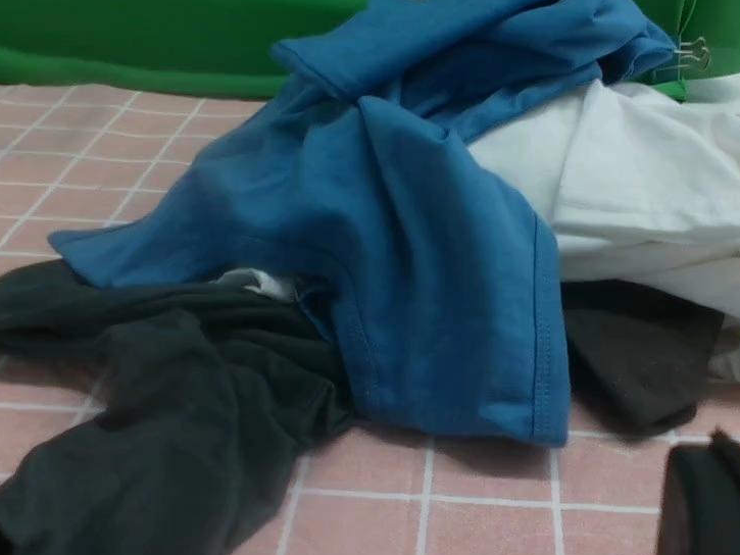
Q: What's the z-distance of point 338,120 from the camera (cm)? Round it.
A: Somewhere near 41 centimetres.
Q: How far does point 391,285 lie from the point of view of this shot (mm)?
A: Point 391,285 sits about 383 millimetres away.
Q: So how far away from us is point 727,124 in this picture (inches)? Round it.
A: The camera is 17 inches from point 727,124.
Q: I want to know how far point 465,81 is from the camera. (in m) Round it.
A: 0.45 metres or so.
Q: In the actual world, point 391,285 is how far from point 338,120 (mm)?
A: Close to 80 millimetres.
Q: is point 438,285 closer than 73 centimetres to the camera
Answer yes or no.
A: Yes
